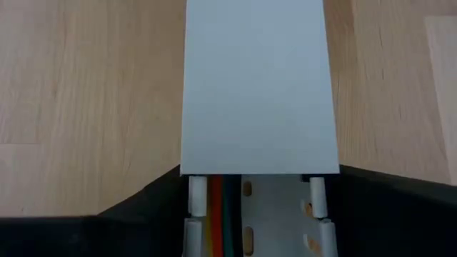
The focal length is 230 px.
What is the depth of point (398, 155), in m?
0.122
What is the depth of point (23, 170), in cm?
11.9
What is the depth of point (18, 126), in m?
0.123
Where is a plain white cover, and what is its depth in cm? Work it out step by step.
Position in the image: (259, 120)
Edge pixels: (184, 87), (330, 87)
Size in the image = 330 - 184 = 146 px
Physical size ≈ 5.0 cm
Depth = focal length * physical size / size in the image = 230 * 5.0 / 146 = 7.9 cm
